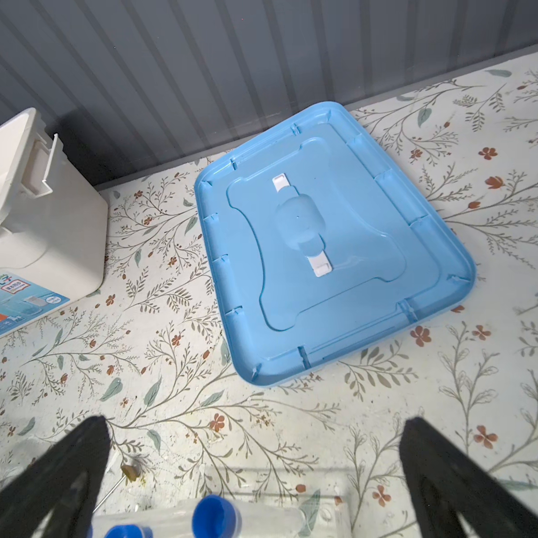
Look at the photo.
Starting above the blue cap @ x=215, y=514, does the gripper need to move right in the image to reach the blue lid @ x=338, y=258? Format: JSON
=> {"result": "yes"}
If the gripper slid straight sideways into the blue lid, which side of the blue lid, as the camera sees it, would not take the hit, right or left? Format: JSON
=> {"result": "right"}
